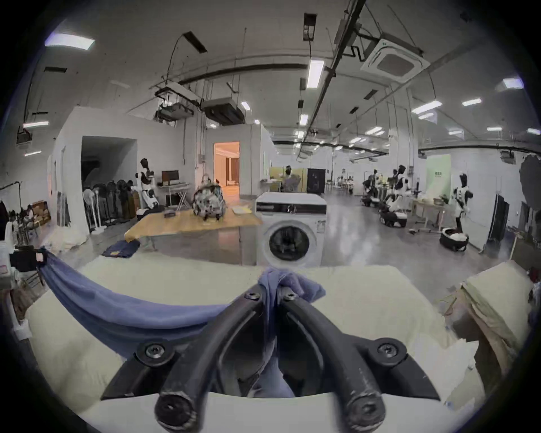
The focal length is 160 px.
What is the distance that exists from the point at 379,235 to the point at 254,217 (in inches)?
115.66

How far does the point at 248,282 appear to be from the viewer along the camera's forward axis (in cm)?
71.0

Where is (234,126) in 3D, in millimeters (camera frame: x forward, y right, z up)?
(5594, -1399, 3536)

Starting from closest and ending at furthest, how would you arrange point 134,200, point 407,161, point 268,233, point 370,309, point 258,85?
point 370,309 → point 268,233 → point 134,200 → point 407,161 → point 258,85

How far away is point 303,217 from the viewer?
1.262 m

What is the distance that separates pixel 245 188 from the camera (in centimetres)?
622.2

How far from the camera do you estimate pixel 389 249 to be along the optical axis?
2.264 meters

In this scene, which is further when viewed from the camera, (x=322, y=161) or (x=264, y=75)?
(x=322, y=161)

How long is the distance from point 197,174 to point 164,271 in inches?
226.18

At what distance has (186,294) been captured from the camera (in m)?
0.586

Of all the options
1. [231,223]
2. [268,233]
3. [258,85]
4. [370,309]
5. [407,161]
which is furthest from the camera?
[258,85]

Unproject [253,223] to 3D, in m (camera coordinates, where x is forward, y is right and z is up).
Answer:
(1.096, -0.114, -0.046)

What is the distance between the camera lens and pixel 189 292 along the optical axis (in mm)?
605

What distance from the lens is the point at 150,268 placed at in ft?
2.338

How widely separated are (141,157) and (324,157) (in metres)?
7.570

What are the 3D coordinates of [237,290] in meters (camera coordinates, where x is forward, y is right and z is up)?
(0.654, -0.147, -0.327)

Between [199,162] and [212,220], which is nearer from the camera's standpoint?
[212,220]

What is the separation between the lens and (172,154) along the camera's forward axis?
495.5cm

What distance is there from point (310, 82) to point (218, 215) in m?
3.874

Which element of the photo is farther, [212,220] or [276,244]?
[276,244]

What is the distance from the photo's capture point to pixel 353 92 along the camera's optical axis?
5.121 m

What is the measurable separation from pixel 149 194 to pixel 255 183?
12.786 ft

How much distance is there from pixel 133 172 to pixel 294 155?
22.432 feet
